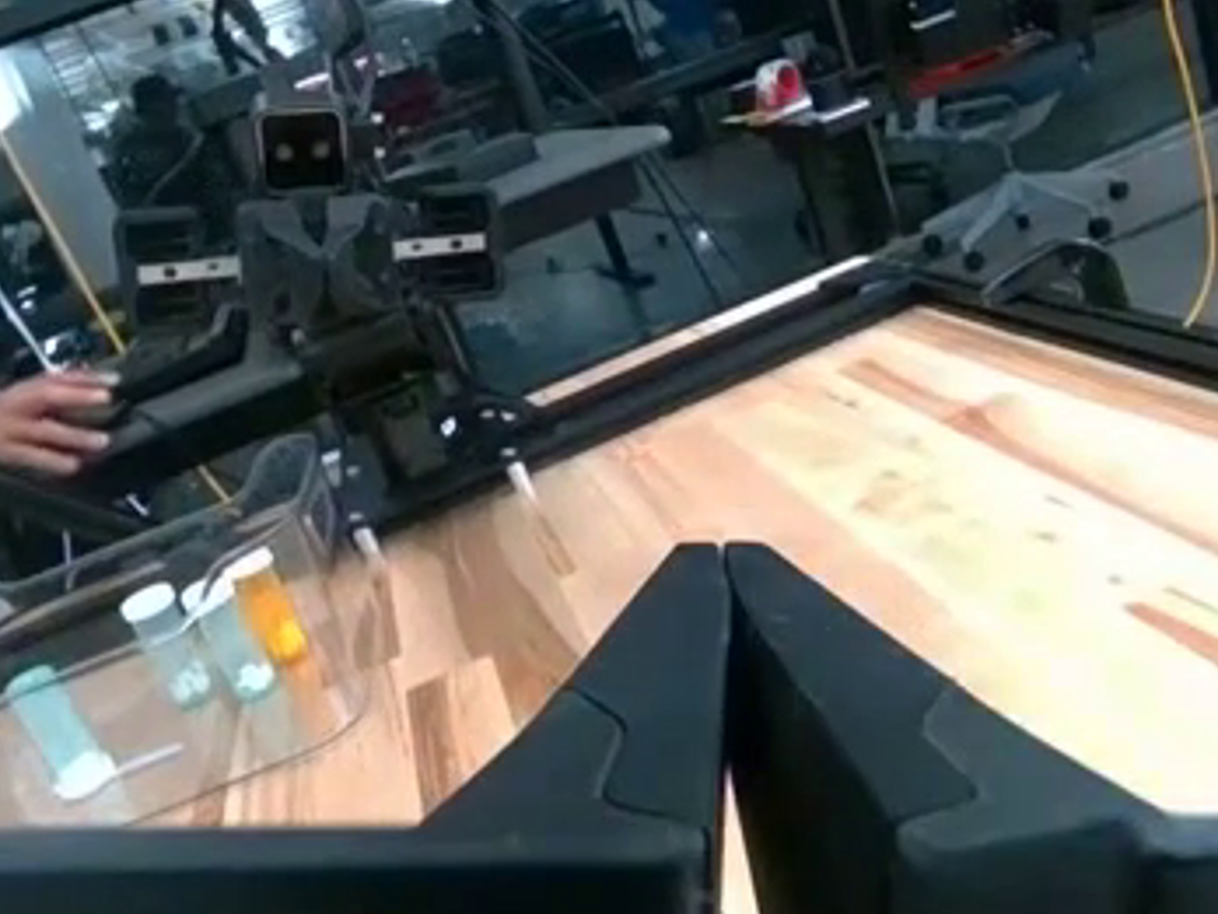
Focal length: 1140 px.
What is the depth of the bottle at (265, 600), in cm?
62.1
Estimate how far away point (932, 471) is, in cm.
57.2
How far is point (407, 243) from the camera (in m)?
0.599
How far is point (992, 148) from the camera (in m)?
3.926
